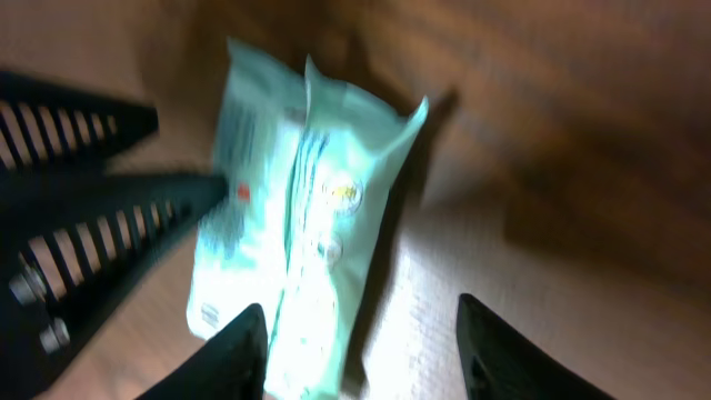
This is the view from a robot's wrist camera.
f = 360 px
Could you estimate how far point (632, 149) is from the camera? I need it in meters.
0.099

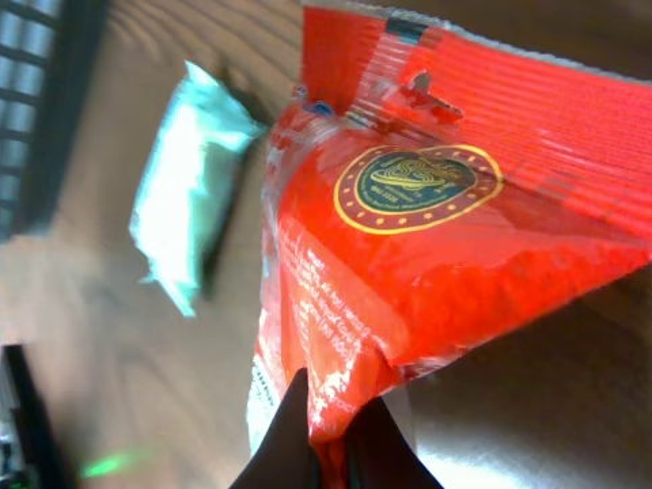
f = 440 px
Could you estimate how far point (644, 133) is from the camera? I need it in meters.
0.122

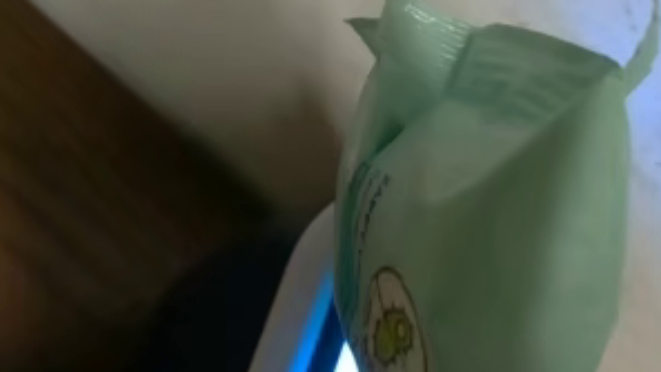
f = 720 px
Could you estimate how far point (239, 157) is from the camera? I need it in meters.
0.228

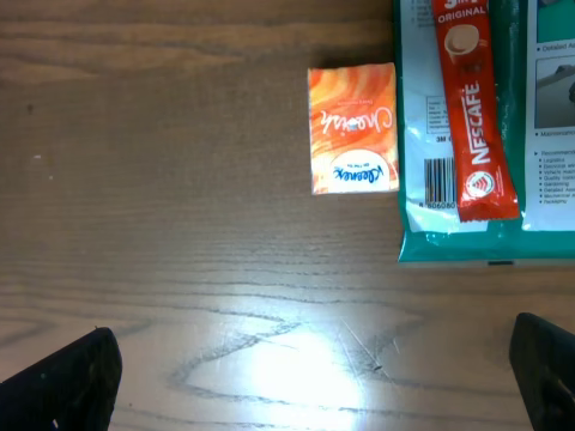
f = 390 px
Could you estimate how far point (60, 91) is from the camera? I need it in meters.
0.282

